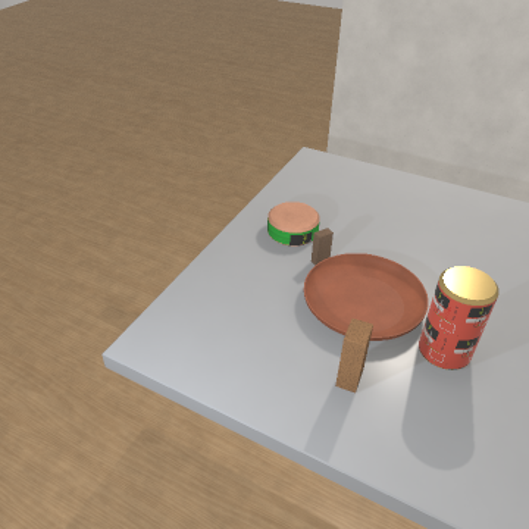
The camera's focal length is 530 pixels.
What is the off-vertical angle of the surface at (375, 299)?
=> Around 90°
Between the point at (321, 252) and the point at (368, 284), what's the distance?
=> Around 8.5 cm
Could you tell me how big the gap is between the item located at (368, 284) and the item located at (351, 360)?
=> Around 3.4 cm
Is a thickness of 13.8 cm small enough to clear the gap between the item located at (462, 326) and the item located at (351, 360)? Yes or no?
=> No
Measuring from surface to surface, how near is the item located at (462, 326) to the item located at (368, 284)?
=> Around 0.8 cm
